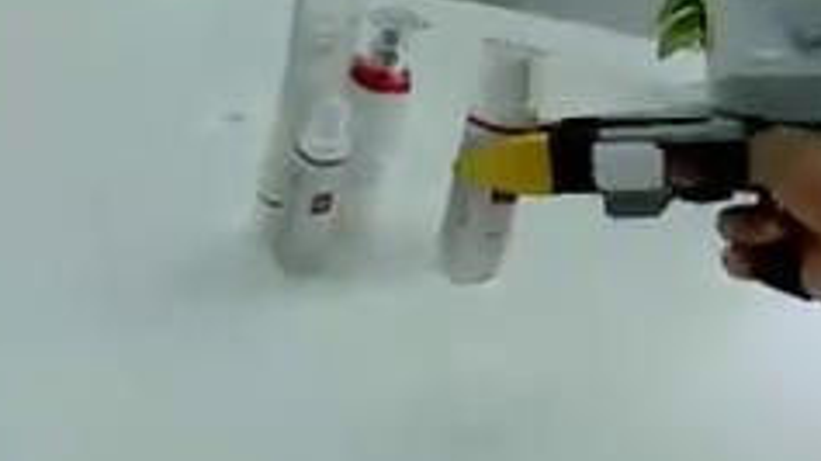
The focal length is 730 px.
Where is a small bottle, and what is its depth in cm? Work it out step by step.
Position in the image: (320, 136)
Endpoints: (292, 273), (337, 94)
Size in pixels = sqrt((337 - 292)**2 + (273 - 94)**2) = 185 px
True size ~ 12.0 cm
Depth = focal length * true size / size in pixels = 730 * 12.0 / 185 = 47.4 cm
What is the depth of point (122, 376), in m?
0.345
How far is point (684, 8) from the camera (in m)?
1.141
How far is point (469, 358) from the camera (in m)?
0.447
